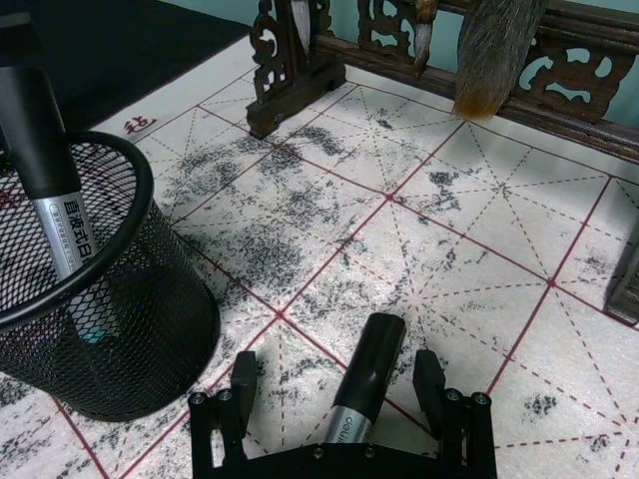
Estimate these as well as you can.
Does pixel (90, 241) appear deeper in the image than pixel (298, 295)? nope
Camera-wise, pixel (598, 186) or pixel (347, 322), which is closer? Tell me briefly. That would be pixel (347, 322).
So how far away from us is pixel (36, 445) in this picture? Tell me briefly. Maybe 17.3 centimetres.
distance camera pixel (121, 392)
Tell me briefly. Roughly 15.9 centimetres from the viewpoint.
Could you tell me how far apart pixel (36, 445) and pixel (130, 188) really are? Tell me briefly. They're about 12.3 centimetres apart.
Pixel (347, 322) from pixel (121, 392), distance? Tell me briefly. Just about 10.5 centimetres.
